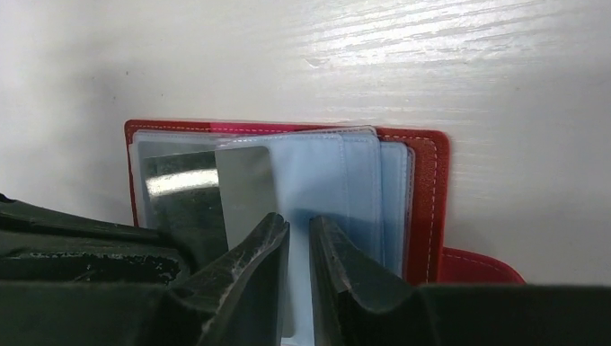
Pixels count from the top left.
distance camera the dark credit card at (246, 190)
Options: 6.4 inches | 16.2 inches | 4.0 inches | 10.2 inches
6.4 inches
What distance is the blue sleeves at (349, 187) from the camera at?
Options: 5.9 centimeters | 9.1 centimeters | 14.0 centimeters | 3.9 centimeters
14.0 centimeters
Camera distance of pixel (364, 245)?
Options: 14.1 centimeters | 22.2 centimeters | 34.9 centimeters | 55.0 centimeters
14.1 centimeters
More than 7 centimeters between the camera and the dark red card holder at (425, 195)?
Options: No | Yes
Yes
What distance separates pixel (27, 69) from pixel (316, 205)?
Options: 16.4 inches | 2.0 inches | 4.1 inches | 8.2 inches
8.2 inches
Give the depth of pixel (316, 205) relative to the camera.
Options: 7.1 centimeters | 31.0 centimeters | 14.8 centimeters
14.8 centimeters
